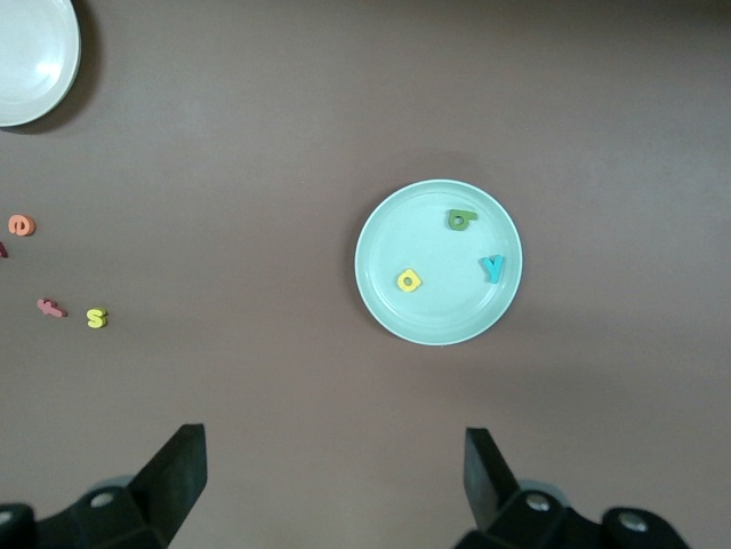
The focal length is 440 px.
Query: the mint-green plate @ x=407, y=233, width
Result: 7.8 inches
Query: What distance separates the mint-green plate @ x=407, y=233 from the camera?
Result: 21.1 inches
